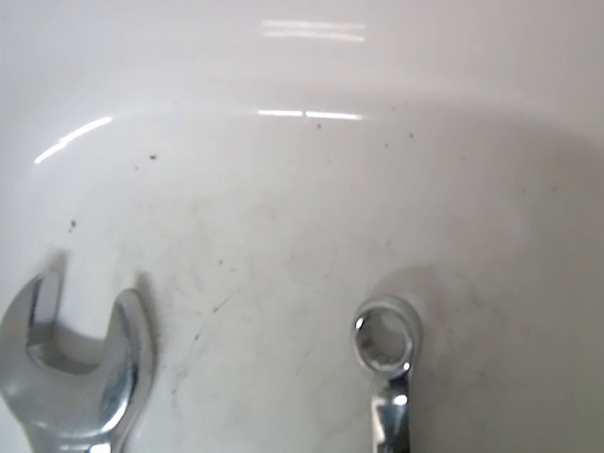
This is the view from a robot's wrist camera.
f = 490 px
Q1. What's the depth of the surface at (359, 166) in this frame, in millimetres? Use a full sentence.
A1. The distance from the camera to the surface at (359, 166) comes out to 96 millimeters.

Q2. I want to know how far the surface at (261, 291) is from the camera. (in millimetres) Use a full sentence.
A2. The surface at (261, 291) lies at roughly 103 millimeters from the camera.

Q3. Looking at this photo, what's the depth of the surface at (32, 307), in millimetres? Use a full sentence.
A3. Along the camera's viewing axis, the surface at (32, 307) is 116 millimeters out.

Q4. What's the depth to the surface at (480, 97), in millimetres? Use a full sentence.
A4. The surface at (480, 97) lies at roughly 90 millimeters from the camera.

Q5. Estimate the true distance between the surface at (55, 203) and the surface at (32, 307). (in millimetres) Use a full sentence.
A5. The straight-line distance between the surface at (55, 203) and the surface at (32, 307) is 22 millimeters.

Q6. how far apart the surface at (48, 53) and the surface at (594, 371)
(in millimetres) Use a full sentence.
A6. In the real scene, the surface at (48, 53) and the surface at (594, 371) are separated by 126 millimeters, point to point.

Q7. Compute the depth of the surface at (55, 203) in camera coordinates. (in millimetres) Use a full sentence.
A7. Looking through the camera, the surface at (55, 203) is about 113 millimeters away.

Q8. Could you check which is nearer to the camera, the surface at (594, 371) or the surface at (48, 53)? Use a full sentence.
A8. Between the surface at (594, 371) and the surface at (48, 53), the one that comes first in depth is the surface at (594, 371).

